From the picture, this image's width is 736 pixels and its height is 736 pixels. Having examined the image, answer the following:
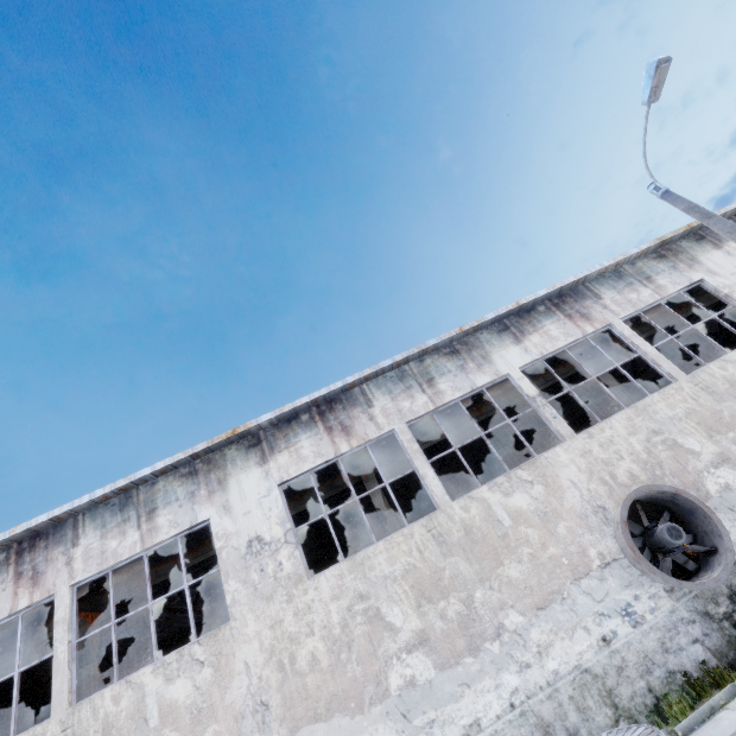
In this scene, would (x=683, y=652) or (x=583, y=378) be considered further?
(x=583, y=378)

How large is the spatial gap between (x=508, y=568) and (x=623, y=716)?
3.10 metres

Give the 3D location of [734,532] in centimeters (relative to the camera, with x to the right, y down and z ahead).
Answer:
(868, 390, 891)

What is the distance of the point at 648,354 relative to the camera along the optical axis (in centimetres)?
1186

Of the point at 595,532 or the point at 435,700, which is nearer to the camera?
the point at 435,700

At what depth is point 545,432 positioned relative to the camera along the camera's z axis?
1122 inches

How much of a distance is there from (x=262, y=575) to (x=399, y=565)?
11.2ft

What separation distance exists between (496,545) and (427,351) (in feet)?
19.9

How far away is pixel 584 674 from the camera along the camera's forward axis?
7.81 metres

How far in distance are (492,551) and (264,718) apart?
6081mm

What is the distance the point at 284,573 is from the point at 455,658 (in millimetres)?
4328

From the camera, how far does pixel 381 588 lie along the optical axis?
29.8ft

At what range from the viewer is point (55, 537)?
35.1 ft

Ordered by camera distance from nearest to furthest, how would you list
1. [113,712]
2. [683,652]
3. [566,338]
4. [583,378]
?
[683,652], [113,712], [566,338], [583,378]

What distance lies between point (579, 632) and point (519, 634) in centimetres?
129

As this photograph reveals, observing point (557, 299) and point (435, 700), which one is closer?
point (435, 700)

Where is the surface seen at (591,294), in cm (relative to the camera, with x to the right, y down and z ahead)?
(800, -259, 1347)

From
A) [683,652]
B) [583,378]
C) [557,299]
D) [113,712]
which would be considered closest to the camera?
[683,652]

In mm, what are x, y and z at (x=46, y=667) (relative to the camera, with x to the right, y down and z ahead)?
(-16399, 15345, 19623)

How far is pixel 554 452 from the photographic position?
10445mm

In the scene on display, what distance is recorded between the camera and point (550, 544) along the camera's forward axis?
363 inches

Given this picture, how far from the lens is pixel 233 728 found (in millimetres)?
7971

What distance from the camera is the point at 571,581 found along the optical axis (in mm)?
8736
